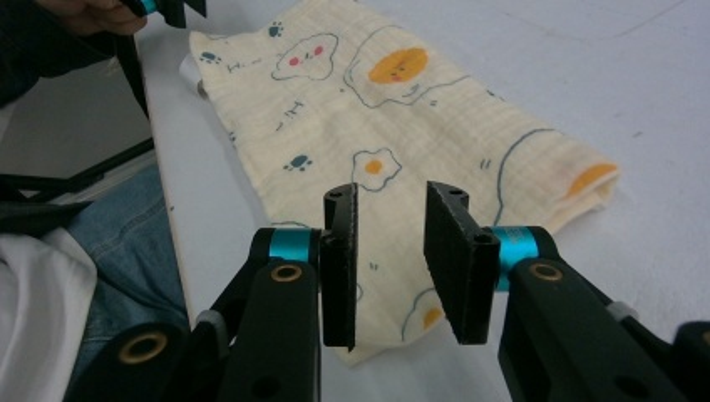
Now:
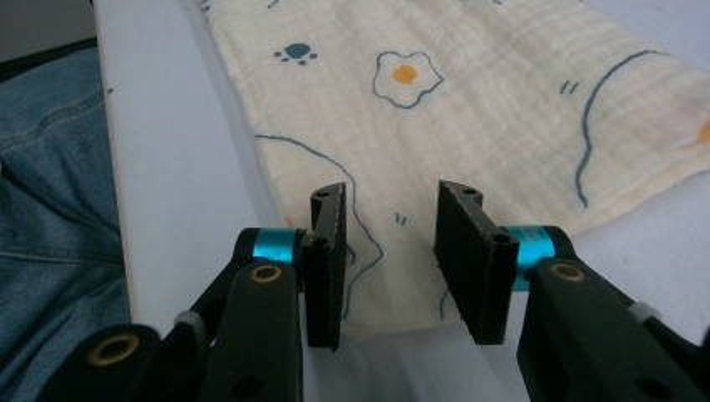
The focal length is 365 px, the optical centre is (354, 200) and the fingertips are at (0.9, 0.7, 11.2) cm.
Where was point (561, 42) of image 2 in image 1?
[477, 131]
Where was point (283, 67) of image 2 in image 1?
[290, 175]
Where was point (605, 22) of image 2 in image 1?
[508, 110]
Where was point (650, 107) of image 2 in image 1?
[538, 172]
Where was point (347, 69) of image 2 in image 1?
[333, 168]
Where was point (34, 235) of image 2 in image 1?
[123, 321]
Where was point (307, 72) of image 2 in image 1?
[306, 175]
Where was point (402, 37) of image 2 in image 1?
[371, 138]
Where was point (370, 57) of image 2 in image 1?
[348, 157]
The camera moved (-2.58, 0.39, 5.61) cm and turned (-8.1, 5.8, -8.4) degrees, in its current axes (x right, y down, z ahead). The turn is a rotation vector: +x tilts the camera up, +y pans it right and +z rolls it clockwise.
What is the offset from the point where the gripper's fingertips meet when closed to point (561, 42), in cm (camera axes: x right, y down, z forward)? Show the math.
Match in image 1: (477, 131)
Lens distortion: small
Corrected for the turn = (477, 131) rotated by (8.1, -5.8, 8.4) degrees = (453, 95)
Disparity in x = 453 - 561 = -108 px
Pixels from centre = 453 - 354 = 99 px
Depth = (focal length * move right - pixels from centre * move ahead) / disparity = (365 * (-2.58) - 99 * 5.61) / (-108) = (-941.7 - 555.39) / (-108) = -1497.09 / (-108) = 13.9 cm
Right of the camera = (x - centre x) * depth / focal length = (561 - 354) * 13.9 / 365 = 7.9 cm
Down from the camera = (y - centre y) * depth / focal length = (42 - 200) * 13.9 / 365 = -6.0 cm
Offset = (right, down, depth) - fingertips = (7.9, -6.0, 13.9) - (0.9, 0.7, 11.2) = (7.0, -6.7, 2.7) cm
Is that point where the fingertips would close? no
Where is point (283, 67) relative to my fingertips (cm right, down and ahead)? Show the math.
Match in image 1: (290, 175)
Lens distortion: small
Corrected for the turn = (290, 175) rotated by (8.1, -5.8, 8.4) degrees = (258, 109)
Disparity in y = 109 - 67 = 42 px
Pixels from centre = 109 - 200 = -91 px
Depth = (focal length * move down - pixels from centre * move ahead) / disparity = (365 * 0.39 - (-91) * 5.61) / 42 = (142.35 - (-510.51)) / 42 = 652.86 / 42 = 15.5 cm
Right of the camera = (x - centre x) * depth / focal length = (283 - 354) * 15.5 / 365 = -3.0 cm
Down from the camera = (y - centre y) * depth / focal length = (67 - 200) * 15.5 / 365 = -5.6 cm
Offset = (right, down, depth) - fingertips = (-3.0, -5.6, 15.5) - (0.9, 0.7, 11.2) = (-3.9, -6.3, 4.3) cm
Is that point where the fingertips would close? no
